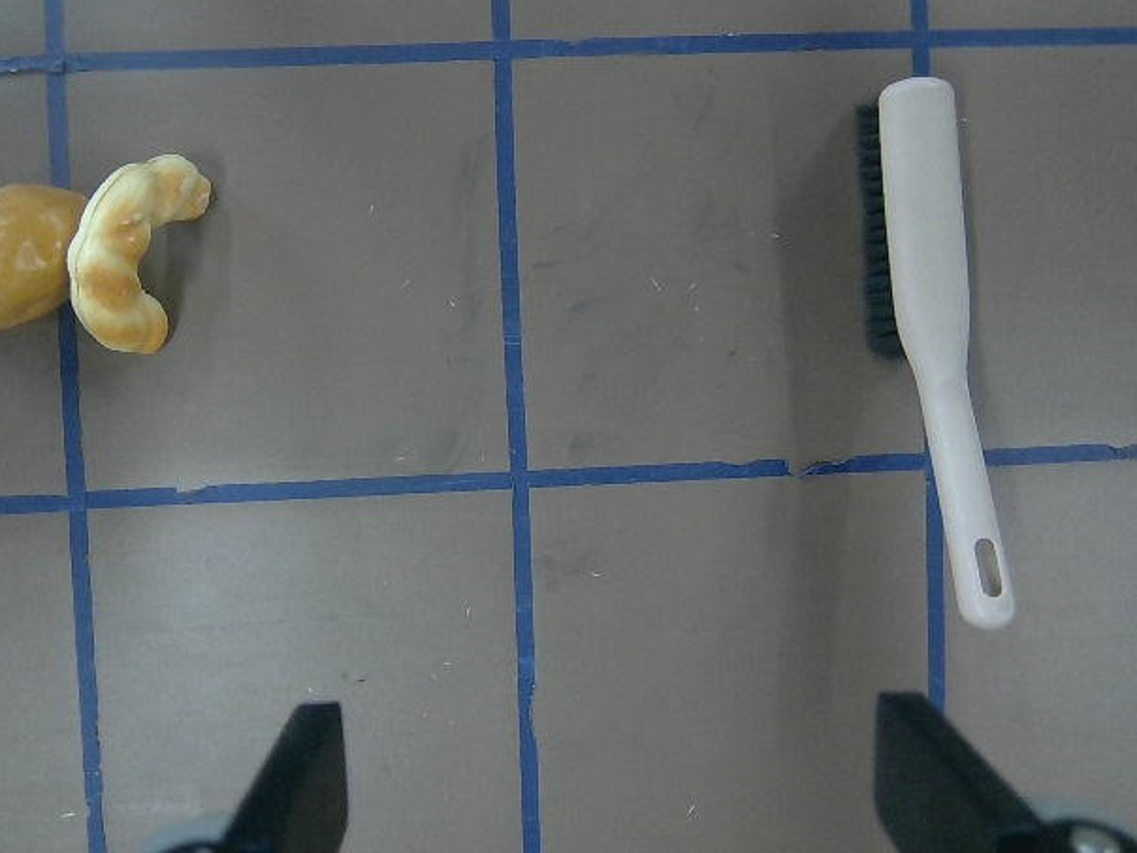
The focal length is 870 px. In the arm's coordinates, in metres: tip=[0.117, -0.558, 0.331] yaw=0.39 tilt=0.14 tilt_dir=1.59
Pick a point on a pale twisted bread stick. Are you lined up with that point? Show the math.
Pale twisted bread stick: at (140, 198)
Going straight down, the gripper lands at: (536, 523)
Error right in the picture ≈ -0.192 m
Error up in the picture ≈ 0.171 m
Picture right, in the arm's axes = (cos(yaw), sin(yaw)) = (cos(0.39), sin(0.39)) = (0.925, 0.380)
Picture up, in the arm's axes = (-sin(yaw), cos(yaw)) = (-0.380, 0.925)
Move = error right * picture right + error up * picture up = -0.192 * (0.925, 0.380) + 0.171 * (-0.380, 0.925) = (-0.243, 0.085) m
New position = tip + move = (0.117, -0.558) + (-0.243, 0.085) = (-0.126, -0.473) m
Length of the move = sqrt((-0.243)^2 + 0.085^2) = 0.257 m
Lined up (within 0.02 m)? 0.257 >= 0.02, so no
